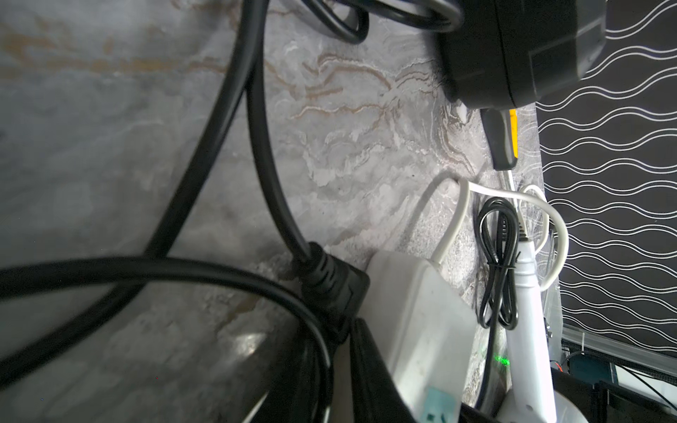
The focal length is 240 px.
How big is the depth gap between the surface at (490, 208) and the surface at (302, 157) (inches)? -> 4.9 inches
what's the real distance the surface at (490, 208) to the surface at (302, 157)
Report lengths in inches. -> 7.6 inches
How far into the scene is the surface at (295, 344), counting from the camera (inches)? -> 3.1 inches
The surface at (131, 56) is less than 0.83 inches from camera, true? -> no
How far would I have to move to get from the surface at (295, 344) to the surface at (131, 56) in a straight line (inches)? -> 3.3 inches
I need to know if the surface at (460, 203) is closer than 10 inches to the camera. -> yes
